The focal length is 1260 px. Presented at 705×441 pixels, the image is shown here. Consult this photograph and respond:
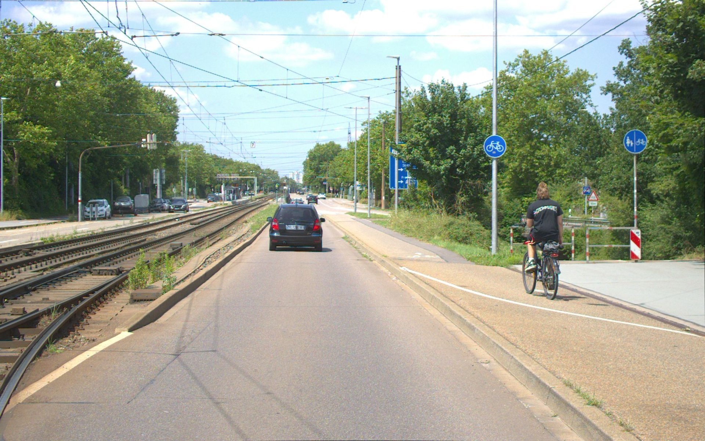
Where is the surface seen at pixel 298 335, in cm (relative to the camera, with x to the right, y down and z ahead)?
(-60, 138, 1472)

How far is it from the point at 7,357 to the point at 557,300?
9.55 metres

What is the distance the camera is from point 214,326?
16.0 metres

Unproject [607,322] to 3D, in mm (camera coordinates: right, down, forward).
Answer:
(3177, 1307, 15518)

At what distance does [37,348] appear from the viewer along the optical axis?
1244cm

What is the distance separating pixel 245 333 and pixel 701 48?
648 inches

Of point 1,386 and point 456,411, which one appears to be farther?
point 1,386

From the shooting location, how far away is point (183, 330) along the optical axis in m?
15.1

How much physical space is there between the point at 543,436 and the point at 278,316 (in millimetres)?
9165

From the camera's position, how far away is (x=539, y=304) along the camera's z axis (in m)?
18.2

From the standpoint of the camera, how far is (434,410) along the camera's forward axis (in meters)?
9.15

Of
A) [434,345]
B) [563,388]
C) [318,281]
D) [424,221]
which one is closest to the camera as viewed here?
[563,388]

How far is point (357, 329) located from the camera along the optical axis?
1542 cm

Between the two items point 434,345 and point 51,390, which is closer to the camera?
point 51,390

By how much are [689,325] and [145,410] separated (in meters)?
9.11

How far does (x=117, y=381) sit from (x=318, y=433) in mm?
2776

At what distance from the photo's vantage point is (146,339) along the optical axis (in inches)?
532

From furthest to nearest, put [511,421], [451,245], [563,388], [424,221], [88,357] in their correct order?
[424,221]
[451,245]
[88,357]
[563,388]
[511,421]

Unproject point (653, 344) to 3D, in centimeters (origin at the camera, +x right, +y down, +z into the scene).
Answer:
(319, 134, 1321)

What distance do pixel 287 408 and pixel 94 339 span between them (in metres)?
5.54

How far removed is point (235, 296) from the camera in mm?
20504

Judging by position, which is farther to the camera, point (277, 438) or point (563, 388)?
point (563, 388)

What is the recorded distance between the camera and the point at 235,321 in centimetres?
1644
